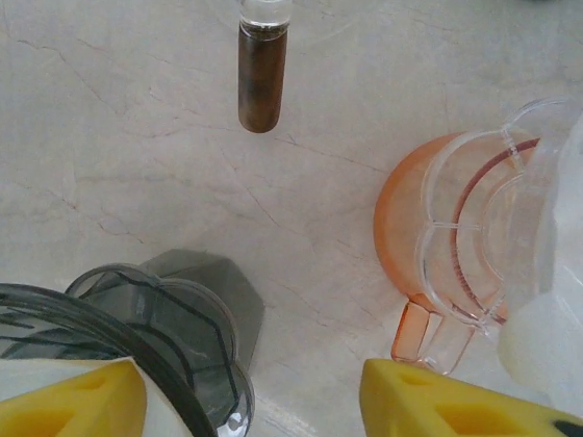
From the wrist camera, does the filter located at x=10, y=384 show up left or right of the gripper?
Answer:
Left, that's it.
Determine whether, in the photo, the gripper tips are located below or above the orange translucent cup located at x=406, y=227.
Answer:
In the photo, the gripper tips are below the orange translucent cup located at x=406, y=227.
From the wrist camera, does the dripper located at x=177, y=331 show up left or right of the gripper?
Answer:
Left, that's it.
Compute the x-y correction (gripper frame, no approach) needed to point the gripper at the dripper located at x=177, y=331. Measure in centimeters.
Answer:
The gripper should go 2.8 centimeters left and 3.5 centimeters down.
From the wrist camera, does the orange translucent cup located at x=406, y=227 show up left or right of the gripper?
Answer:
Right, that's it.
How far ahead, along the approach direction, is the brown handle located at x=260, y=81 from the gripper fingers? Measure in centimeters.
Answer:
Around 12.6 centimeters forward.
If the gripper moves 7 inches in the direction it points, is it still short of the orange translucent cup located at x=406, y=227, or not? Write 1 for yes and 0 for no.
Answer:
0
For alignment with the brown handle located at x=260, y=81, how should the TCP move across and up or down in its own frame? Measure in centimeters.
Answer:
You'd move 0.5 centimeters right and 5.1 centimeters up.
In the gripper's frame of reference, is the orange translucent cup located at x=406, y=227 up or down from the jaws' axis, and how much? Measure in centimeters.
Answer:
You'd move 3.0 centimeters down.
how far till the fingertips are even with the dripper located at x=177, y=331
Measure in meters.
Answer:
0.058 meters ahead.
